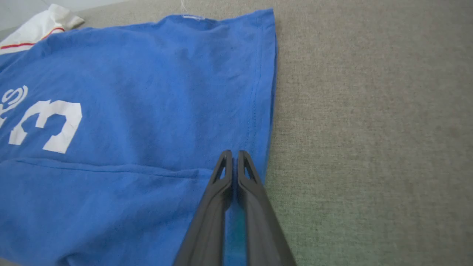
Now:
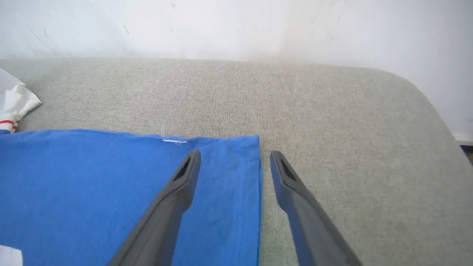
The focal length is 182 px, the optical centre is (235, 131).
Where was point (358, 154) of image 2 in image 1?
[400, 58]
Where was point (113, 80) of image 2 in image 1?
[116, 19]
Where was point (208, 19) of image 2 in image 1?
out of view
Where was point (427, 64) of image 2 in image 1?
out of view
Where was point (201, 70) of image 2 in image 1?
out of view
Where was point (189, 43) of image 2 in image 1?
out of view
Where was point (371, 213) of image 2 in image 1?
[416, 119]
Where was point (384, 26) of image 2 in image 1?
out of view
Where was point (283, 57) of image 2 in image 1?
out of view
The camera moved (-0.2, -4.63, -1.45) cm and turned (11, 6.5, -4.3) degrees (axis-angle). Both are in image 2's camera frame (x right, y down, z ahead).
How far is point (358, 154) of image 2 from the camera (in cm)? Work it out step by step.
Same point in image 1: (400, 58)
Lens distortion: too large to triangulate
Estimated depth ≈ 19.2 cm
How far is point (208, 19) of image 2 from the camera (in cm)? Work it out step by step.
Same point in image 1: out of view, so can't triangulate
Estimated depth ≈ 36.3 cm
